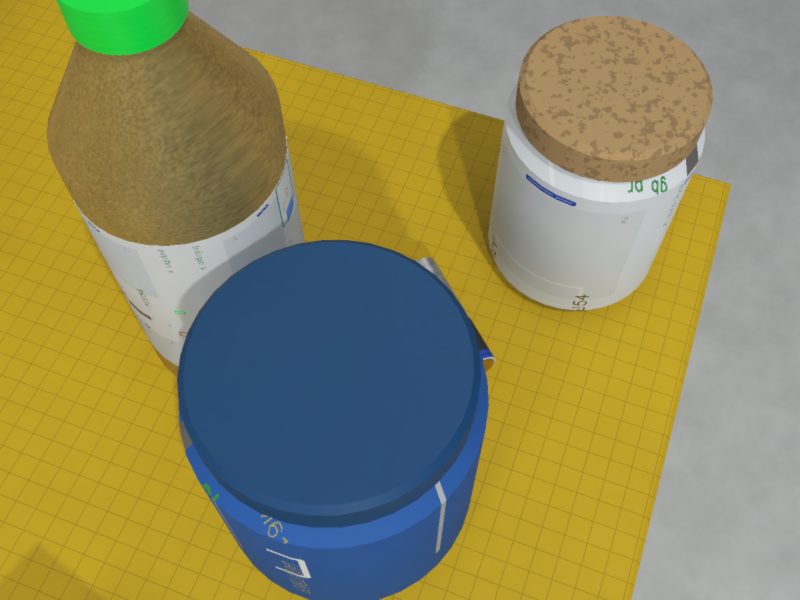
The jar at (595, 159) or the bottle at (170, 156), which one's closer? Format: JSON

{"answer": "bottle"}

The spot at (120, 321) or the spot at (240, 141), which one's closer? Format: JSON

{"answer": "spot at (240, 141)"}

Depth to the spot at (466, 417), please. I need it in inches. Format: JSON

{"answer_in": 9.1}

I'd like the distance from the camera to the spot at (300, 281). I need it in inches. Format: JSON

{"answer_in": 9.9}

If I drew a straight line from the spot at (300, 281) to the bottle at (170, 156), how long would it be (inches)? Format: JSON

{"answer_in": 1.9}

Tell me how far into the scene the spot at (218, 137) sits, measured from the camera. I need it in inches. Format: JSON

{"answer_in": 9.3}

